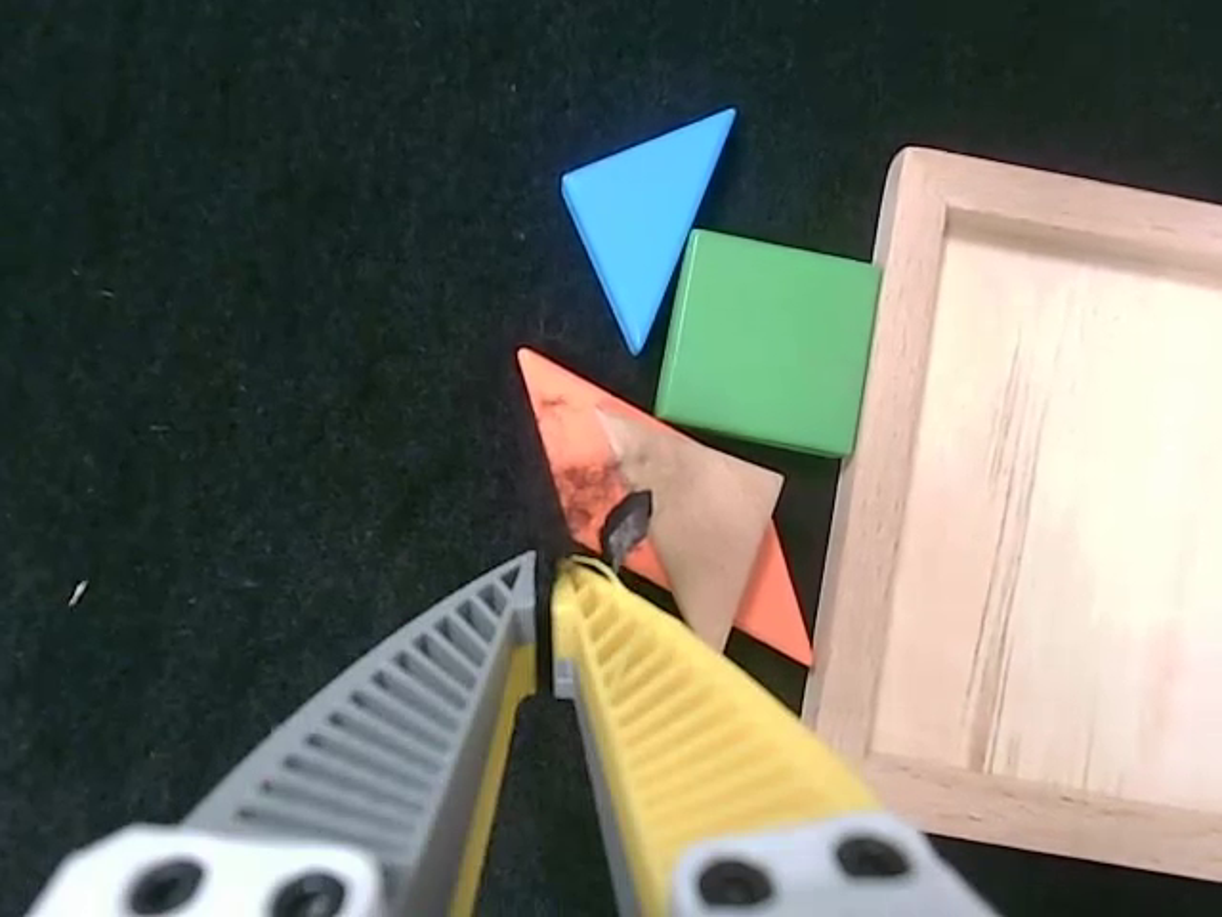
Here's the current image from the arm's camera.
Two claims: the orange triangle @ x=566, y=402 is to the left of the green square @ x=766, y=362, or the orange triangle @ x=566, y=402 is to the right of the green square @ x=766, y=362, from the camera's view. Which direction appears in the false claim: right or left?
right

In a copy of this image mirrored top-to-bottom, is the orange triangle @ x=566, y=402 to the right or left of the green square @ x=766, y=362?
left

